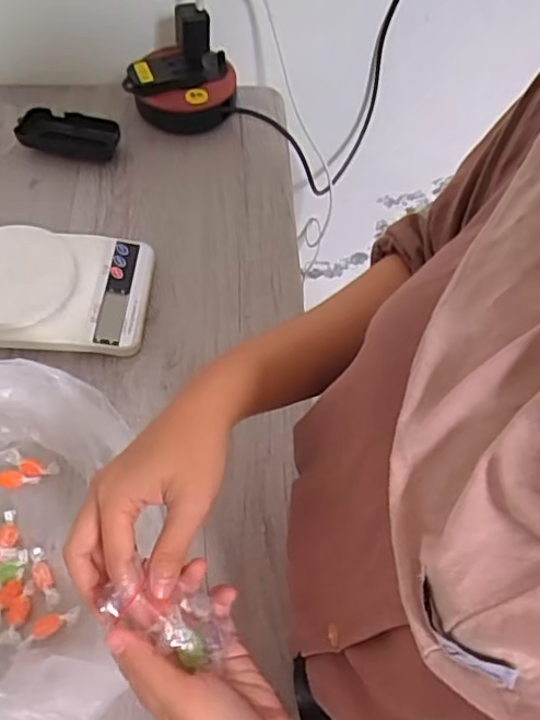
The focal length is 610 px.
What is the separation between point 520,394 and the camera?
204mm

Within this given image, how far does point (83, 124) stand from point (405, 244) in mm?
481

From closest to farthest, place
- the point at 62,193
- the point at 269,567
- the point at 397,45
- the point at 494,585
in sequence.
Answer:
the point at 494,585, the point at 269,567, the point at 62,193, the point at 397,45

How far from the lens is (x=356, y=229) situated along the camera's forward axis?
1028mm

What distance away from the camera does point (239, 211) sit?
0.673 metres

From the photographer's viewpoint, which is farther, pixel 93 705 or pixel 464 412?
pixel 93 705

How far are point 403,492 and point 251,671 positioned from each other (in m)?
0.175

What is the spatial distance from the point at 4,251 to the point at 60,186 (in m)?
0.132

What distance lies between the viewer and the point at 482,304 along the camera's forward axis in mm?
220

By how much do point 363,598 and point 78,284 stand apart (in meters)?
0.422

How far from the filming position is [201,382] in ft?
1.119

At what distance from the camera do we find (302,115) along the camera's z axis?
2.733 ft

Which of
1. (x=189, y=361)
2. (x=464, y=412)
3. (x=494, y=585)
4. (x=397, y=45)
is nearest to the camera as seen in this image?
(x=494, y=585)

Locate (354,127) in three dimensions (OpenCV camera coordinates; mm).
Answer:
(120, -326, 868)

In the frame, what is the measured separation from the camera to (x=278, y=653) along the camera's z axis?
1.418ft

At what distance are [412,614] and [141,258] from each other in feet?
1.560

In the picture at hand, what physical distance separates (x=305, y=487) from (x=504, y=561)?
17.6 centimetres

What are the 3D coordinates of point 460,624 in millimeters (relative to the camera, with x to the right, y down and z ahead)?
(60, 83, 187)

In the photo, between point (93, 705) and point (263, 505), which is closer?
point (93, 705)

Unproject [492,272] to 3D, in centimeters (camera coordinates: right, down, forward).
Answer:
(8.1, -3.2, 22.2)

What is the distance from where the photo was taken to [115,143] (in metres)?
0.704

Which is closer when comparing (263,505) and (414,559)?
(414,559)

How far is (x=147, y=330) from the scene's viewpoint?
0.575 meters
